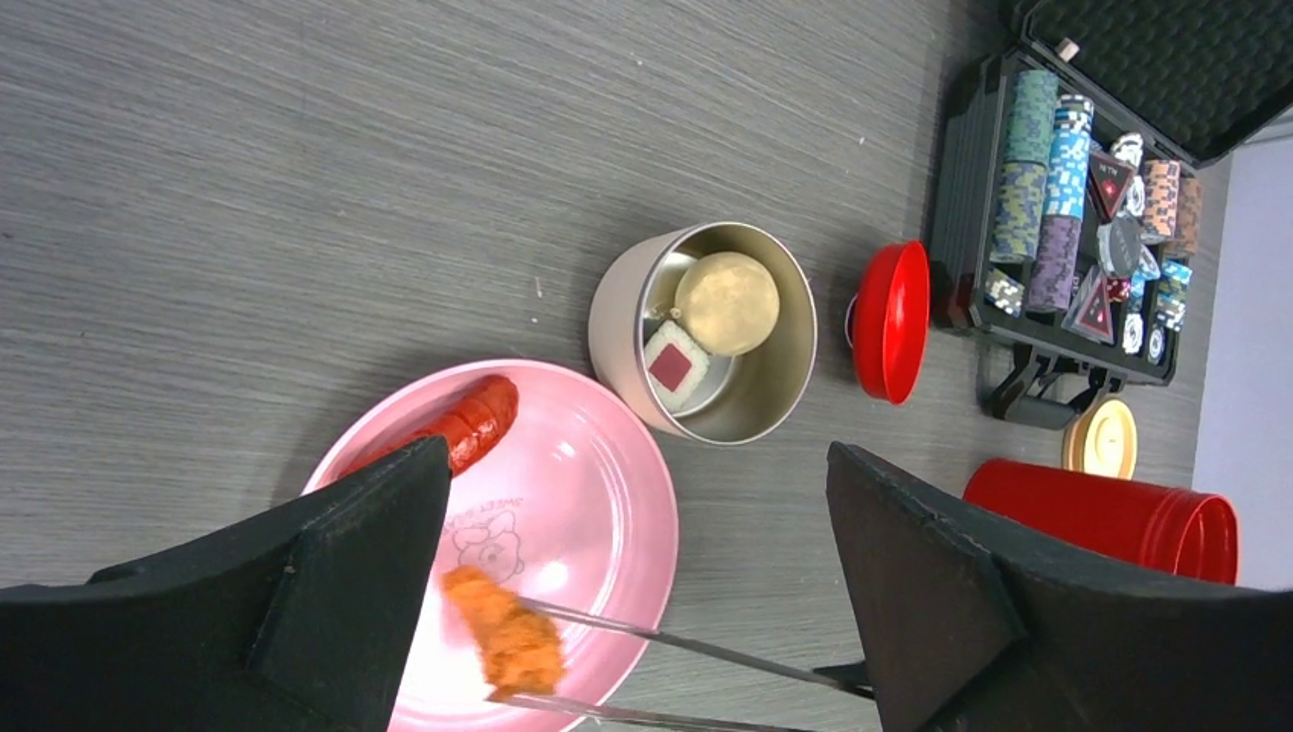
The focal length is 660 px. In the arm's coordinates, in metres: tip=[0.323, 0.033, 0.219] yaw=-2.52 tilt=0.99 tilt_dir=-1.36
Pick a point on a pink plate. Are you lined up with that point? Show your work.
Pink plate: pixel (563, 510)
Going straight down, the gripper lands at: (437, 408)
Offset right in the picture ≈ 0.071 m
Offset up in the picture ≈ -0.058 m
Picture right, in the arm's axes = (cos(yaw), sin(yaw)) = (cos(-2.52), sin(-2.52)) = (-0.813, -0.582)
Picture up, in the arm's axes = (-sin(yaw), cos(yaw)) = (0.582, -0.813)
Move = offset right * picture right + offset up * picture up = 0.071 * (-0.813, -0.582) + (-0.058) * (0.582, -0.813) = (-0.091, 0.006) m
New position = tip + move = (0.323, 0.033) + (-0.091, 0.006) = (0.232, 0.039) m
Length of the move = sqrt((-0.091)^2 + 0.006^2) = 0.091 m
Lined up (within 0.02 m)? 0.091 >= 0.02, so no
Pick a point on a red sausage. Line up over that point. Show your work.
Red sausage: pixel (473, 426)
Going straight down, the gripper lands at: (437, 408)
Offset right in the picture ≈ 0.015 m
Offset up in the picture ≈ -0.008 m
Picture right, in the arm's axes = (cos(yaw), sin(yaw)) = (cos(-2.52), sin(-2.52)) = (-0.813, -0.582)
Picture up, in the arm's axes = (-sin(yaw), cos(yaw)) = (0.582, -0.813)
Move = offset right * picture right + offset up * picture up = 0.015 * (-0.813, -0.582) + (-0.008) * (0.582, -0.813) = (-0.017, -0.002) m
New position = tip + move = (0.323, 0.033) + (-0.017, -0.002) = (0.306, 0.031) m
Length of the move = sqrt((-0.017)^2 + (-0.002)^2) = 0.017 m
Lined up already (within 0.02 m)? 0.017 < 0.02, so yes
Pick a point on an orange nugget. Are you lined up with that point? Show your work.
Orange nugget: pixel (514, 633)
Going straight down, the gripper lands at: (437, 408)
Offset right in the picture ≈ 0.025 m
Offset up in the picture ≈ -0.098 m
Picture right, in the arm's axes = (cos(yaw), sin(yaw)) = (cos(-2.52), sin(-2.52)) = (-0.813, -0.582)
Picture up, in the arm's axes = (-sin(yaw), cos(yaw)) = (0.582, -0.813)
Move = offset right * picture right + offset up * picture up = 0.025 * (-0.813, -0.582) + (-0.098) * (0.582, -0.813) = (-0.077, 0.065) m
New position = tip + move = (0.323, 0.033) + (-0.077, 0.065) = (0.246, 0.098) m
Length of the move = sqrt((-0.077)^2 + 0.065^2) = 0.101 m
Lined up (within 0.02 m)? 0.101 >= 0.02, so no
